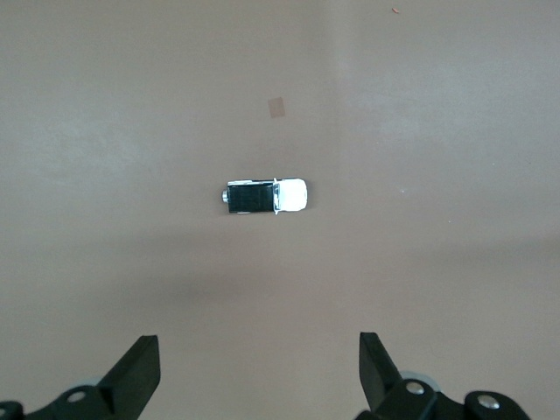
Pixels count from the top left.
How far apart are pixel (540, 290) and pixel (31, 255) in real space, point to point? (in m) Straight line: 0.89 m.
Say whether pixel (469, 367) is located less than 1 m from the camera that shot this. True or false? true
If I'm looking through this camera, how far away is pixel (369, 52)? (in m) Estimated at 0.53 m.
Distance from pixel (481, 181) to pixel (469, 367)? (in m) About 0.33 m apart.
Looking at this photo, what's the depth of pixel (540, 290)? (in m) I'd estimate 0.58 m.
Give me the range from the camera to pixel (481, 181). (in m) About 0.55 m.
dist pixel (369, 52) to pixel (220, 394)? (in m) Straight line: 0.65 m.
